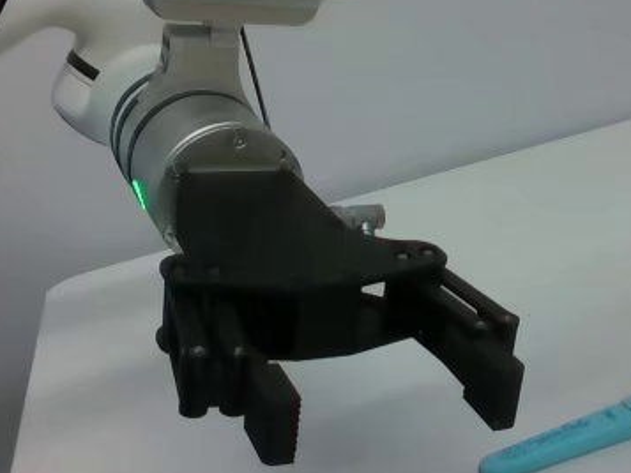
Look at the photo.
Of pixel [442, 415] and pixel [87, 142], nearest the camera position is pixel [442, 415].
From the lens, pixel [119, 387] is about 62 cm away.
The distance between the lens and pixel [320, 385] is 56 cm.
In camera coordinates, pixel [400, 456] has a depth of 47 cm.
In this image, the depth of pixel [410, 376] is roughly 54 cm.
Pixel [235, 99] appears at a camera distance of 43 cm.
